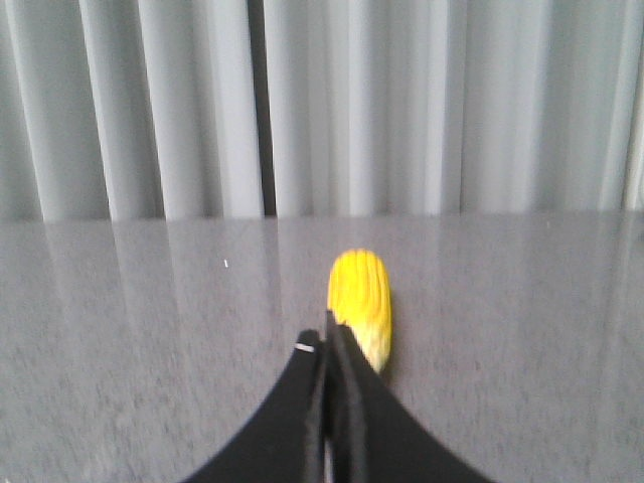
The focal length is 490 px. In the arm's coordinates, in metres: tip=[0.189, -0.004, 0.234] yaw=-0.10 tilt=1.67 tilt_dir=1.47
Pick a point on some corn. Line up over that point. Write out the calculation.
Corn: pixel (358, 302)
Spot straight below the gripper: below the picture
Offset right in the picture: about 0.017 m
Offset up in the picture: about 0.226 m
Picture right, in the arm's axes = (cos(yaw), sin(yaw)) = (cos(-0.10), sin(-0.10)) = (0.995, -0.100)
Picture up, in the arm's axes = (-sin(yaw), cos(yaw)) = (0.100, 0.995)
Move = offset right * picture right + offset up * picture up = 0.017 * (0.995, -0.100) + 0.226 * (0.100, 0.995) = (0.040, 0.223) m
New position = tip + move = (0.189, -0.004) + (0.040, 0.223) = (0.229, 0.219) m
Length of the move = sqrt(0.040^2 + 0.223^2) = 0.227 m
Already lined up (within 0.02 m)? 0.227 >= 0.02, so no
